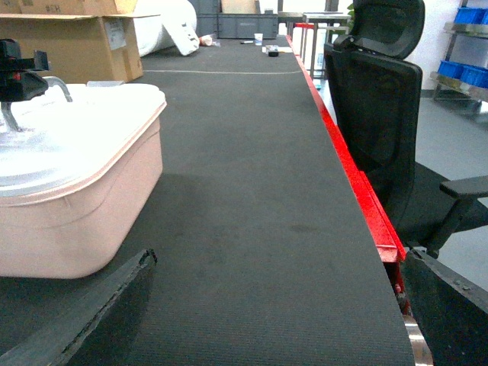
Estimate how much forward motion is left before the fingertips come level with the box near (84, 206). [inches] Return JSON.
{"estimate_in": 6.9}
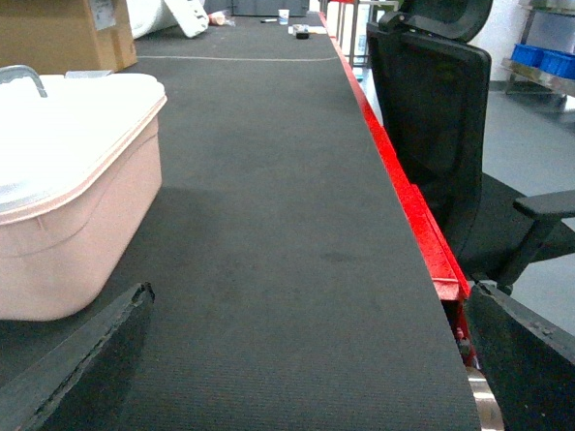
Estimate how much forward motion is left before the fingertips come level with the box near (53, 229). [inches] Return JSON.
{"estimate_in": 6.7}
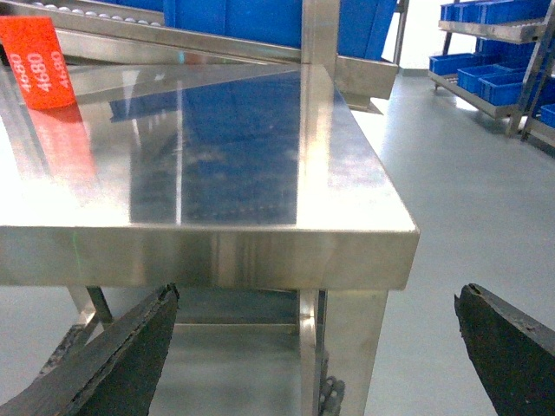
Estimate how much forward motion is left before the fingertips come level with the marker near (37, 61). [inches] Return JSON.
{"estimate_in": 11.6}
